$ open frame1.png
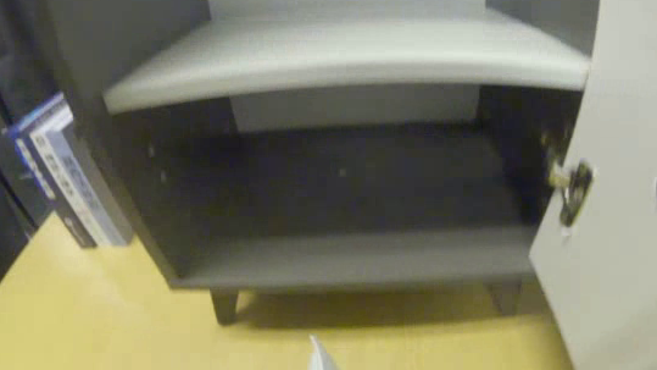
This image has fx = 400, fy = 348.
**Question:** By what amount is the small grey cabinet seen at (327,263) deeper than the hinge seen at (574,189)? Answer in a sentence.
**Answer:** The small grey cabinet seen at (327,263) is farther by 8.2 cm.

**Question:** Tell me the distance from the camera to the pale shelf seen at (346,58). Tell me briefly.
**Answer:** It's 23.8 cm away.

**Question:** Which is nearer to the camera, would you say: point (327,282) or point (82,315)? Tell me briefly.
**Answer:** Point (327,282), I think.

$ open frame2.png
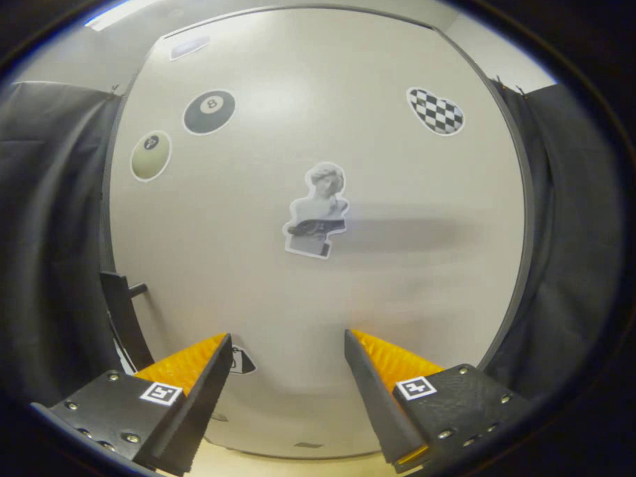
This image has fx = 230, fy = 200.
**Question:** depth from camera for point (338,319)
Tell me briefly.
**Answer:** Its depth is about 12.1 cm.

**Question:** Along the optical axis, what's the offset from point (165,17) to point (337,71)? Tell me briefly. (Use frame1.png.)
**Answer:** Around -9.5 cm, I think.

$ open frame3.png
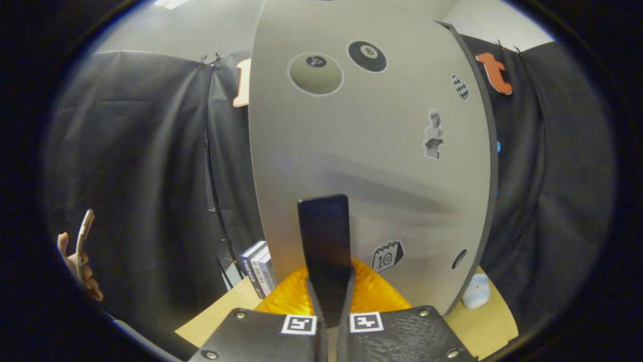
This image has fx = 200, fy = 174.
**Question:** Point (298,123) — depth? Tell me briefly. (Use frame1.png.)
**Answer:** It's about 56.2 cm away.

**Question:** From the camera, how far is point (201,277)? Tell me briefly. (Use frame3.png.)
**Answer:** About 78.9 cm from the camera.

